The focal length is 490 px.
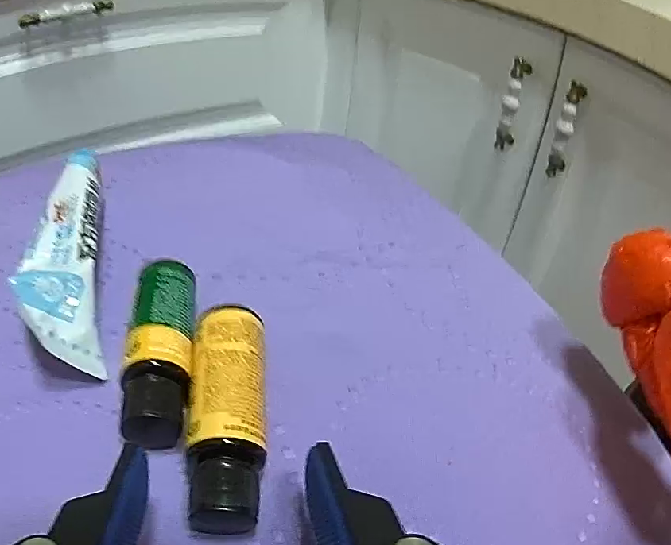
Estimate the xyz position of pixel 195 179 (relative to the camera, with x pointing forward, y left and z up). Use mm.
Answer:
(277, 80, 56)

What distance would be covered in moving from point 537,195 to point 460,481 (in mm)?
505

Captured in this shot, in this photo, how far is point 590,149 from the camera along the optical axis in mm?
497

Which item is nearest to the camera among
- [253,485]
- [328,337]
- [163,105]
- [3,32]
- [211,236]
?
[253,485]

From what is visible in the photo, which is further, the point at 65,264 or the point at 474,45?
the point at 474,45

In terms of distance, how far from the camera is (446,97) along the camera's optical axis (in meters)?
0.632

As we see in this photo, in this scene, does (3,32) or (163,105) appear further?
(163,105)

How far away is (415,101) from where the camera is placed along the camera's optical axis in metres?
0.679

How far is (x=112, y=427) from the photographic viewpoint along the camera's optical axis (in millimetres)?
142

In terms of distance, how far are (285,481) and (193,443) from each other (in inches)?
1.26

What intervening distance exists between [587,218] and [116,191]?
1.647ft

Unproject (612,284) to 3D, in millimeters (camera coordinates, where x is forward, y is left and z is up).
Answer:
(163, -105, -1)

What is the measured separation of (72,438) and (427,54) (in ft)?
2.117

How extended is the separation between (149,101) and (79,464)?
2.000 ft

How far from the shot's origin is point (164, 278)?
6.69 inches

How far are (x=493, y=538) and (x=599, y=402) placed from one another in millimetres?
89

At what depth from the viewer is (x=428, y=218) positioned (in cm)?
28.0

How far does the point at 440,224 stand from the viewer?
0.277 m

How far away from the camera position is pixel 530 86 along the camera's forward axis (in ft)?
1.724

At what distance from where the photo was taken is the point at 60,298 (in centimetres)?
15.4

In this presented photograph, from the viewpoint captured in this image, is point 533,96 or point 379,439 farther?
point 533,96

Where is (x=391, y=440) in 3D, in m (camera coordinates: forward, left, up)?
(0.154, -0.020, -0.054)

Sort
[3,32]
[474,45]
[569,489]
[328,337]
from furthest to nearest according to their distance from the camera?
[474,45] > [3,32] > [328,337] > [569,489]
